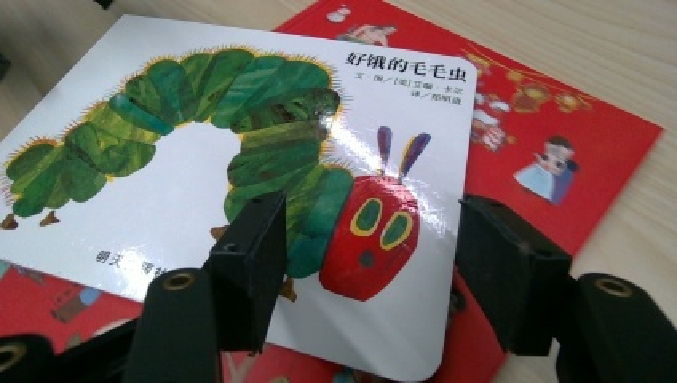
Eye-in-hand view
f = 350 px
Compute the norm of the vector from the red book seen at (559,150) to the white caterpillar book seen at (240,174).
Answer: Around 0.121 meters, point to point.
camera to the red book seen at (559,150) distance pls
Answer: Looks like 0.133 meters.
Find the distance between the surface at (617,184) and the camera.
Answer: Its depth is about 0.125 meters.
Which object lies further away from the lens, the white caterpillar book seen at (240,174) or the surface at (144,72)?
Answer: I'd go with the surface at (144,72).
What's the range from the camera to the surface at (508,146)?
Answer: Close to 0.136 meters.
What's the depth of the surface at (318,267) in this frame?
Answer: 0.097 meters, roughly.
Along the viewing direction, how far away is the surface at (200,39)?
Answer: The camera is 0.164 meters from the surface at (200,39).
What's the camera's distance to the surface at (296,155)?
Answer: The surface at (296,155) sits about 0.124 meters away.
